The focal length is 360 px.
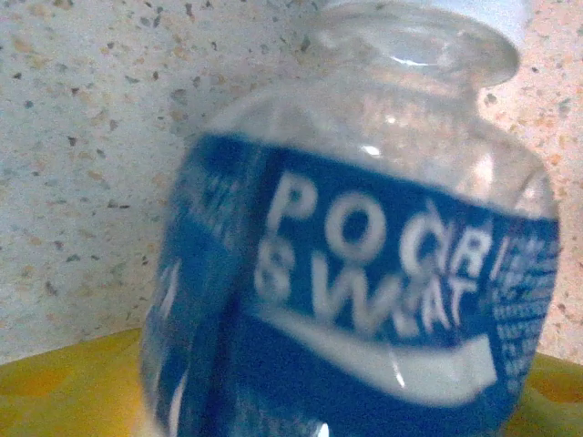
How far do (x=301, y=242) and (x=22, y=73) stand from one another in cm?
7.2

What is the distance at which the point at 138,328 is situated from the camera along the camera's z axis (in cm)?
9.4

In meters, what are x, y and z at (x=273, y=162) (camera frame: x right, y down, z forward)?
(-0.004, -0.011, 0.073)

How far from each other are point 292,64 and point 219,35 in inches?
0.71

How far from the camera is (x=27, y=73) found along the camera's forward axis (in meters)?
0.078

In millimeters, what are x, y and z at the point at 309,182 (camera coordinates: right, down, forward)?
(4, -7, 71)

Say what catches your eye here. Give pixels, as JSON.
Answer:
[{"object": "smooth blue-label bottle", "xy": [364, 264]}]

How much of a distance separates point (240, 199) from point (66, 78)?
0.163 ft

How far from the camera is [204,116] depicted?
8.6cm

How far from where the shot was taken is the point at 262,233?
0.067 m

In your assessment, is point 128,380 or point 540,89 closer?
point 128,380

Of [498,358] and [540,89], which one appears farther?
[540,89]

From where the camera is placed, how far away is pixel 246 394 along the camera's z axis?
0.050m

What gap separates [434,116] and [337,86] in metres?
0.026

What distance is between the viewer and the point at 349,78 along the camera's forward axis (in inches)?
3.40

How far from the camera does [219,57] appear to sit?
0.083 m

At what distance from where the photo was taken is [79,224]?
0.088 m
